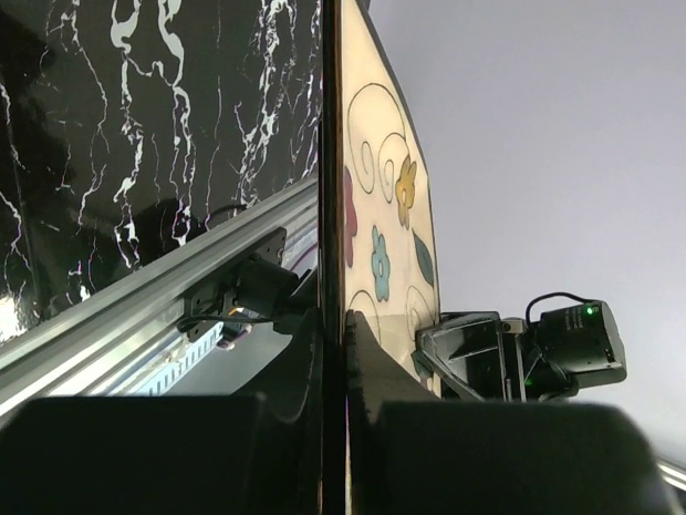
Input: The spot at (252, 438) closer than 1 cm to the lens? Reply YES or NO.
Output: NO
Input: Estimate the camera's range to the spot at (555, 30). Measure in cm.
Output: Depth: 56 cm.
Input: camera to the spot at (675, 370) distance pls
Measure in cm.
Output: About 70 cm from the camera.
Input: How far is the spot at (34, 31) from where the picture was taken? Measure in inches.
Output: The spot at (34, 31) sits about 9 in away.
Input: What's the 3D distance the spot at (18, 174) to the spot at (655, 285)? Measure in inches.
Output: Estimated: 31 in.
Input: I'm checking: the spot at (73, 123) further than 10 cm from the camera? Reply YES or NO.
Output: YES
